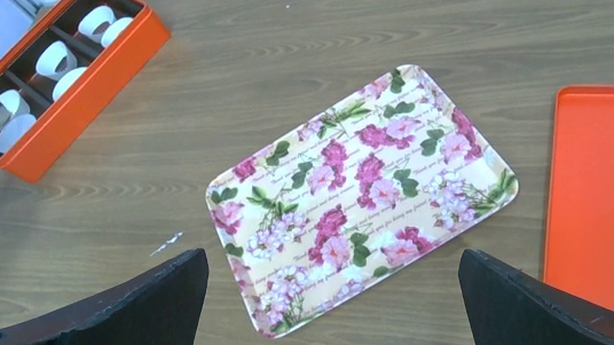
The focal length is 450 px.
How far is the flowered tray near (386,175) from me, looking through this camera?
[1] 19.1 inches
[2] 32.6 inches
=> 1
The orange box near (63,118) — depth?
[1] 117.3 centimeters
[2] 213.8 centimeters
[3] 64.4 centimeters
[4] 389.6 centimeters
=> 3
